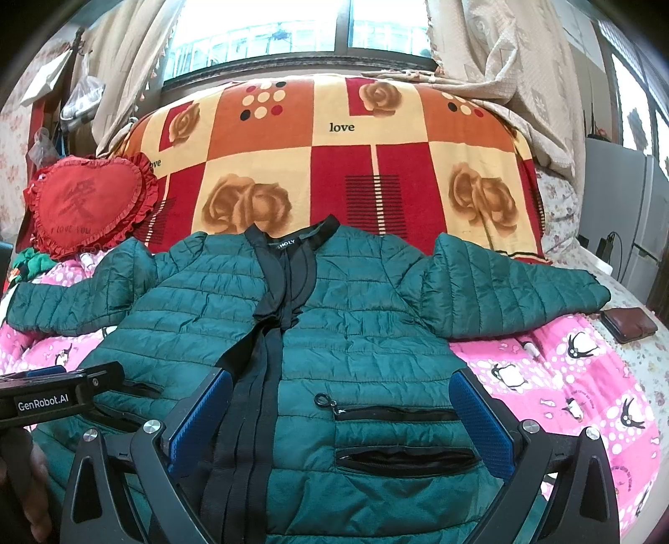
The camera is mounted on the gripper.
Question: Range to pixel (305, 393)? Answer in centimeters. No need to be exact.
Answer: Around 20 centimeters.

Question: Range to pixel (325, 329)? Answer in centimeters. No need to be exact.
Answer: Around 31 centimeters.

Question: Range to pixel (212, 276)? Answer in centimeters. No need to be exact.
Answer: Around 37 centimeters.

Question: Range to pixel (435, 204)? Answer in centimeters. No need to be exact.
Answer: Around 48 centimeters.

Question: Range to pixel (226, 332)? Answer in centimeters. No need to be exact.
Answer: Around 28 centimeters.

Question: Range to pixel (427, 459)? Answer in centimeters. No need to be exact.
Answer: Around 15 centimeters.

